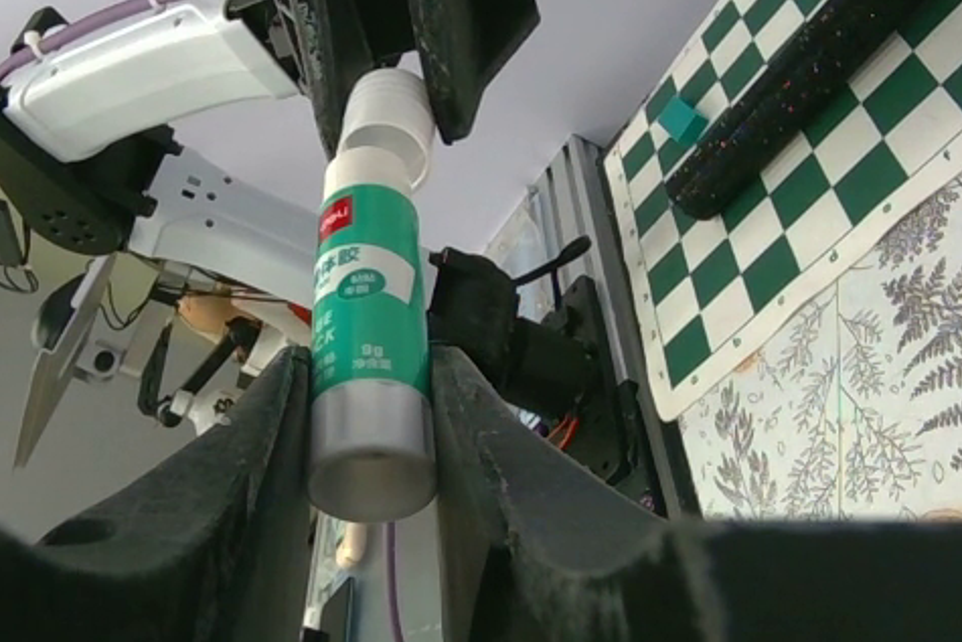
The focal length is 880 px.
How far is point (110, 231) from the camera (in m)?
0.53
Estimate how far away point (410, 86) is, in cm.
18.4
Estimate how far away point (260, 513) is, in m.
0.08
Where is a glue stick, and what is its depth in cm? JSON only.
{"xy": [371, 436], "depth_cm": 12.0}
